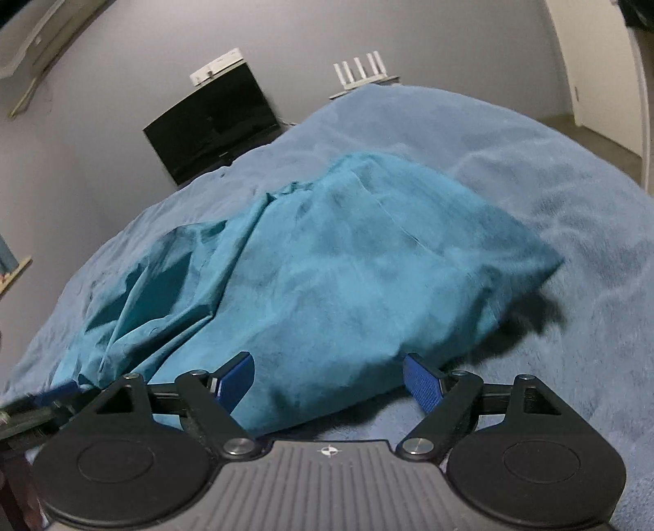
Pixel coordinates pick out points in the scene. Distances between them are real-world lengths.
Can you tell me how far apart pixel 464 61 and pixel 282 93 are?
128.6 cm

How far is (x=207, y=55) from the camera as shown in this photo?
1.439 metres

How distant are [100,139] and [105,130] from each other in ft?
0.279

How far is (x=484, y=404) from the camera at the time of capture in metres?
0.083

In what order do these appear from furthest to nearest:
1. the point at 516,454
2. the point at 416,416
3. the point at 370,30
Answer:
the point at 370,30
the point at 416,416
the point at 516,454

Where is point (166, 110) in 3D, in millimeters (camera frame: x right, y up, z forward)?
(-1150, 1210, 1609)

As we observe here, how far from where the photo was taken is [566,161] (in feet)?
0.810

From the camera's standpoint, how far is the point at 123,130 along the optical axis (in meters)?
1.619

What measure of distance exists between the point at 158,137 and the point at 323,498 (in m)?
2.226

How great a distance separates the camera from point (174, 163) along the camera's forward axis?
1.749 m

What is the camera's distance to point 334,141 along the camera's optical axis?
1.865 ft

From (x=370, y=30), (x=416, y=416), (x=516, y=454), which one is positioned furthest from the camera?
(x=370, y=30)

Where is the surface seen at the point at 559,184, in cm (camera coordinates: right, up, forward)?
(22.8, 10.3, 23.2)

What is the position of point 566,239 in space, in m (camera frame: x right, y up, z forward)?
(0.192, 0.038, 0.195)

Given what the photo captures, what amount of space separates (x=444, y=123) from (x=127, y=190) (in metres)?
2.348

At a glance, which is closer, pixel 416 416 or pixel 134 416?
pixel 134 416

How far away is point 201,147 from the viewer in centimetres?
171.7

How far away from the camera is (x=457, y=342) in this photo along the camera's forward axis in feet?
0.504

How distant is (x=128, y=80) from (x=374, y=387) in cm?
245.2

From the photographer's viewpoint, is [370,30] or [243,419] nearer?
[243,419]

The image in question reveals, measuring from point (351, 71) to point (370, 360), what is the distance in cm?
203.0

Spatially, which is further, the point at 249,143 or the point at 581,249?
the point at 249,143

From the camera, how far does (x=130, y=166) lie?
1778mm
